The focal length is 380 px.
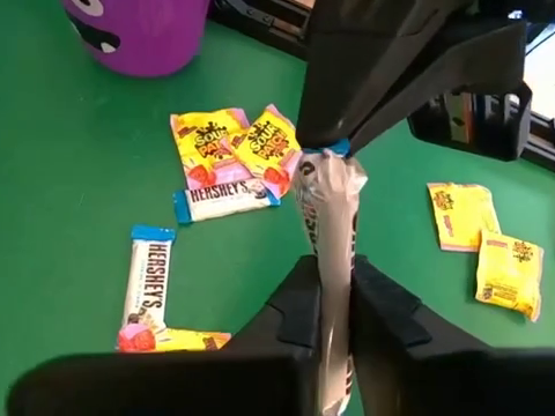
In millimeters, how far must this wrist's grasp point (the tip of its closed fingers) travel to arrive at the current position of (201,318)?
216

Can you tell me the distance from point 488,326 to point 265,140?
28.3cm

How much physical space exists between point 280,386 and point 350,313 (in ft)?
0.185

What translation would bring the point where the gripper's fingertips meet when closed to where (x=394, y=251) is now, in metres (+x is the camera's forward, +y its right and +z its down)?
(0.254, 0.098, 0.024)

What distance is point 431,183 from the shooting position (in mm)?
410

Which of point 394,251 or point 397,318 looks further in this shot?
point 394,251

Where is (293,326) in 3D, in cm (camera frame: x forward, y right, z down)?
(6.4, 0.3, 2.0)

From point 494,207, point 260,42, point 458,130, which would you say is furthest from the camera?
point 260,42

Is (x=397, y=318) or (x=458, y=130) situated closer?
(x=397, y=318)

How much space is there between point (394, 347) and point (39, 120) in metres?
0.379

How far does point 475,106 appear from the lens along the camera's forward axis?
164 millimetres

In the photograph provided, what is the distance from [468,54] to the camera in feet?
0.366

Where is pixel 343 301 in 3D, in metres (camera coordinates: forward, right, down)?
(0.086, 0.016, 0.022)

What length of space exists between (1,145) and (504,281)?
1.573 feet

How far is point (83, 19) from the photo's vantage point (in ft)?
1.011

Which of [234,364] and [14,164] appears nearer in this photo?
[234,364]

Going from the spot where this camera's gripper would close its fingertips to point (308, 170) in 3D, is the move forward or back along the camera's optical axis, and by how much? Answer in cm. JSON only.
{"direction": "back", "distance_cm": 2.2}

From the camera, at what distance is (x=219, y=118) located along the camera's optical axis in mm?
377

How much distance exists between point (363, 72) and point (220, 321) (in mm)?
251

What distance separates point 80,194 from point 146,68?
0.136 metres

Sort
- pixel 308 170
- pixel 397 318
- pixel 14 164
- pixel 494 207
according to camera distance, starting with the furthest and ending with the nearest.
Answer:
pixel 494 207 → pixel 14 164 → pixel 308 170 → pixel 397 318

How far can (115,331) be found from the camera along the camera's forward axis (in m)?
0.282

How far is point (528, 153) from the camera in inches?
17.73

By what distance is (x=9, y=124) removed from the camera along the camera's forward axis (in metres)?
0.337

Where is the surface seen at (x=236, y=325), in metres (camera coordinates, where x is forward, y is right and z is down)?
(0.302, -0.032, 0.094)

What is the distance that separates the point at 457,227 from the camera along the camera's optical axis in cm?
38.7

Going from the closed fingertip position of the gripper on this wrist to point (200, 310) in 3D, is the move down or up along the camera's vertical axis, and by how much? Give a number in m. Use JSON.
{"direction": "down", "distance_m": 0.063}
